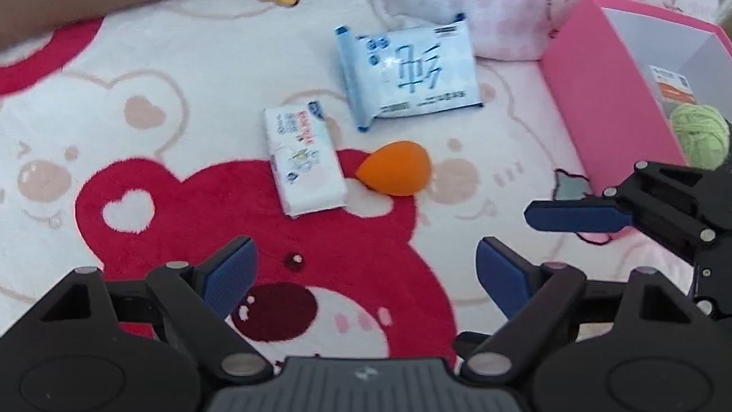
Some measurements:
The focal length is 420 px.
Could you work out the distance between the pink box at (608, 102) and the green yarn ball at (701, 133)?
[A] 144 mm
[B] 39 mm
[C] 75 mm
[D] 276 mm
[A]
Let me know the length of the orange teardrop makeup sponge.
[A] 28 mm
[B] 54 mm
[B]
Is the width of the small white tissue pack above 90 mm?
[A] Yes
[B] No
[B]
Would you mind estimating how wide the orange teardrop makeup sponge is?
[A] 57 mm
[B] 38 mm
[B]
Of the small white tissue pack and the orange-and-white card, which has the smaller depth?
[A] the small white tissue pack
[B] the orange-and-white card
[A]
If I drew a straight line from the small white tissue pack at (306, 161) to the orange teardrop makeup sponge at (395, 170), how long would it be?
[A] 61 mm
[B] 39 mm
[A]
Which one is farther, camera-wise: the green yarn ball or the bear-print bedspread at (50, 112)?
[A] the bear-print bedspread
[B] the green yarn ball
[B]
